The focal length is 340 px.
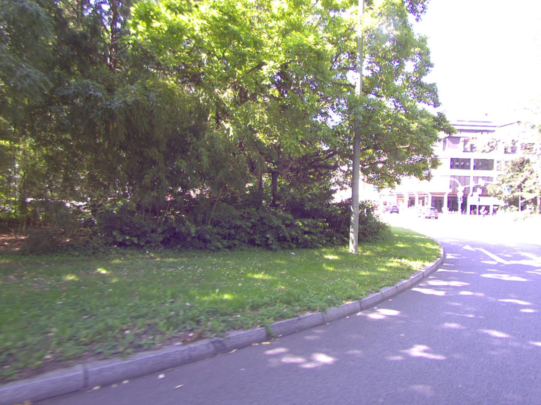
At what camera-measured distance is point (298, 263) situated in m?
7.56

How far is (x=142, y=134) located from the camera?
8.76m

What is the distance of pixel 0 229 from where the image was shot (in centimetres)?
862

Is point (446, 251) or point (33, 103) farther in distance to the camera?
point (446, 251)

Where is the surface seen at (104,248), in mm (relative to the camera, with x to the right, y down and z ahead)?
(-3599, 969, 7227)

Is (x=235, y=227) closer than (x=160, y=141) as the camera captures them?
No

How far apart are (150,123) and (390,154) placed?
24.5 feet

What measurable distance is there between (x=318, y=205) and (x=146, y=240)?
5.51m

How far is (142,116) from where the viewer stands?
7661 millimetres

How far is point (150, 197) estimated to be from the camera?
8.40 m

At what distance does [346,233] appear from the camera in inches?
462

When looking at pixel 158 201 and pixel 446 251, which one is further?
pixel 446 251

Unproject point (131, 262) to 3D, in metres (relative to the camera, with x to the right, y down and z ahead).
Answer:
(-2.66, 1.10, 6.41)

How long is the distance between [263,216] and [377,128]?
4.31 m

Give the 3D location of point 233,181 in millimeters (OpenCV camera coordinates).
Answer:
(-1045, -562, 9517)

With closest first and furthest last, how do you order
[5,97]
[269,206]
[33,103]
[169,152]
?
1. [5,97]
2. [33,103]
3. [169,152]
4. [269,206]

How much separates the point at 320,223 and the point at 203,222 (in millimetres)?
3663

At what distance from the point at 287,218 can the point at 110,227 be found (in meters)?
4.93

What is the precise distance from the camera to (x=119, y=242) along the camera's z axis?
7.96 metres

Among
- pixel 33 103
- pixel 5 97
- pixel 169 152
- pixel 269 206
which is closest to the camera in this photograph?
pixel 5 97

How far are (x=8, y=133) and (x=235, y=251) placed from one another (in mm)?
6165

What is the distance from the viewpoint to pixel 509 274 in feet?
26.6

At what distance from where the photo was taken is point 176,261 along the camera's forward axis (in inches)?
270
